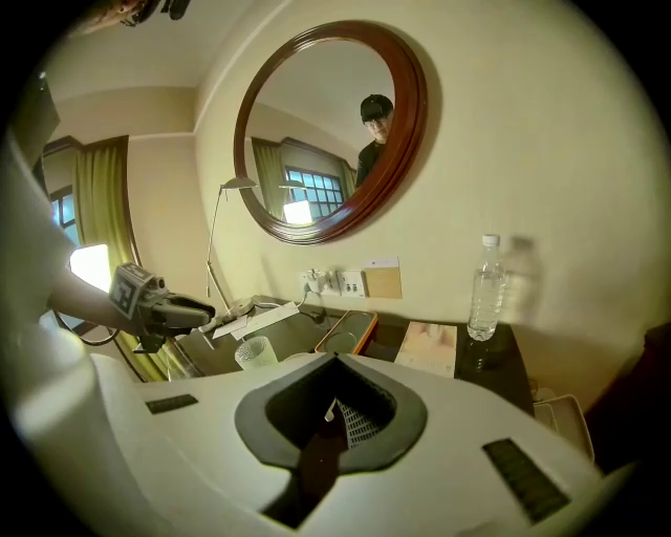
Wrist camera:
Operator: What's the range from the camera to point 310,219? Answer in mm.
Robot: 485 millimeters
Operator: Based on this photo, what's the distance between point 339,233 and point 265,146? Answer in mm.
Robot: 484 millimeters
Operator: Roughly how far is point 310,219 from point 411,277 in the actual scene? Answer in mm.
Robot: 342 millimeters
